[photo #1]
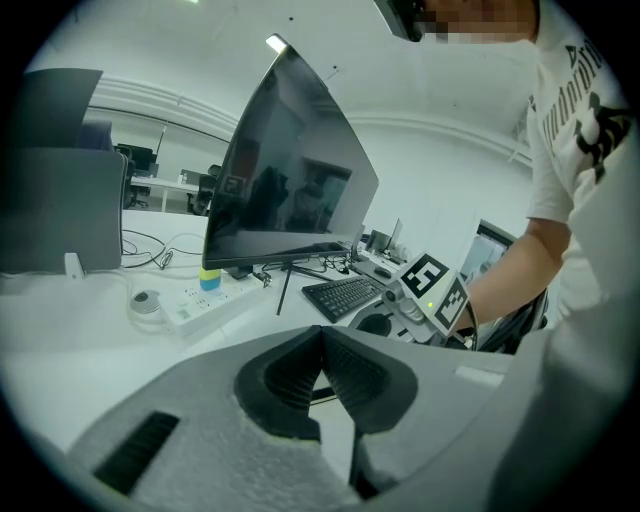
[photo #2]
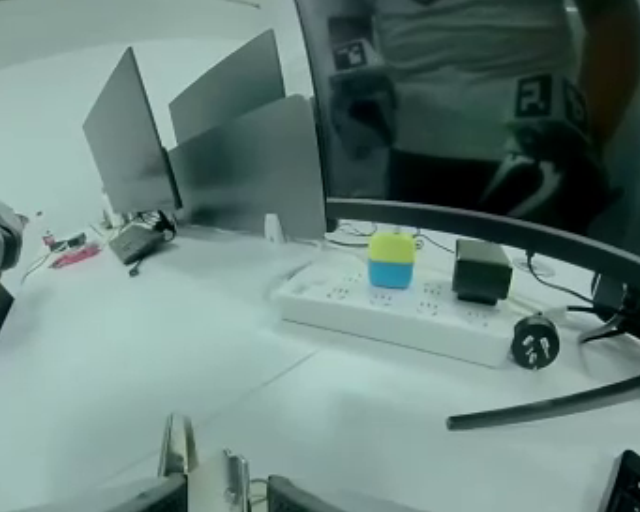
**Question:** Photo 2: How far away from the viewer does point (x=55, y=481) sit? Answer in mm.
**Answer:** roughly 96 mm

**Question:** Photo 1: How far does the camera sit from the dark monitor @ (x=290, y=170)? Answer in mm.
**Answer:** roughly 242 mm

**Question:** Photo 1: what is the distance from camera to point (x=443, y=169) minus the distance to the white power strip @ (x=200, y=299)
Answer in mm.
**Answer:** roughly 1541 mm

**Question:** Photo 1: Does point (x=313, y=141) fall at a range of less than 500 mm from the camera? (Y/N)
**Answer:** Y

